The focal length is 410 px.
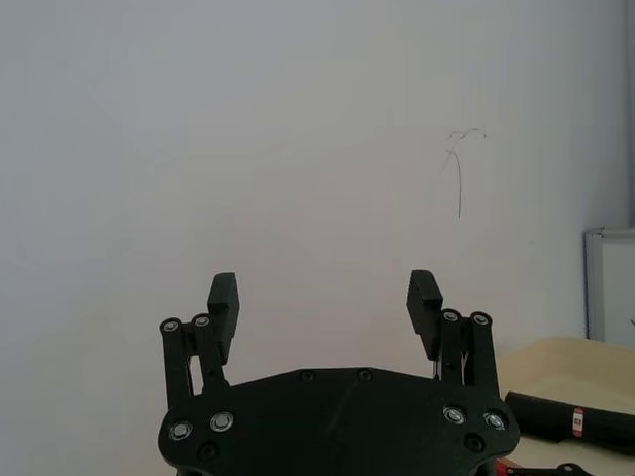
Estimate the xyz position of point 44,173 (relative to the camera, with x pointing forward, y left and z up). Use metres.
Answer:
(0.359, 0.241, 0.057)

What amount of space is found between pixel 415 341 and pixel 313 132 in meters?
0.34

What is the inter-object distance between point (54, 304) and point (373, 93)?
0.46 meters

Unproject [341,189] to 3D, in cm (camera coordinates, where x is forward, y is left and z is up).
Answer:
(53.9, -3.2, 6.4)

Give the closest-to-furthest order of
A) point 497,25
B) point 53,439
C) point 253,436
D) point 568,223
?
point 253,436
point 53,439
point 497,25
point 568,223

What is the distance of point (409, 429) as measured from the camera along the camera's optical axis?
0.320 ft

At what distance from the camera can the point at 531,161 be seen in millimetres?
787

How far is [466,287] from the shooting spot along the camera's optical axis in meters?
0.68

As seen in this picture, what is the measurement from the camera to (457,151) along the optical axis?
2.184 ft

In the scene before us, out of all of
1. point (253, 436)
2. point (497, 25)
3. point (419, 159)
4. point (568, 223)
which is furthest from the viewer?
point (568, 223)

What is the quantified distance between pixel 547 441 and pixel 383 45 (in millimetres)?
587

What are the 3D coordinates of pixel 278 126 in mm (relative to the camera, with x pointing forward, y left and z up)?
(484, 46, 132)

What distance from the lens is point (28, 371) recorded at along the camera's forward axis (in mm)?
358

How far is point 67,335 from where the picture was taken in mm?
372

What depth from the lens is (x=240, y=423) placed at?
10.0 cm

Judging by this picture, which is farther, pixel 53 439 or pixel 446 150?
pixel 446 150

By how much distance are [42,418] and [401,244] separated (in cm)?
46.8

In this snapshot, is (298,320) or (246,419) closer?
(246,419)

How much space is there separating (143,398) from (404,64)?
0.55 meters

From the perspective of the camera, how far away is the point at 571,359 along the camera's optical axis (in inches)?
26.65

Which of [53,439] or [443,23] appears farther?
[443,23]

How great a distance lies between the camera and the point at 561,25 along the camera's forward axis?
0.83 metres

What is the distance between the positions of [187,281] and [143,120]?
6.63 inches
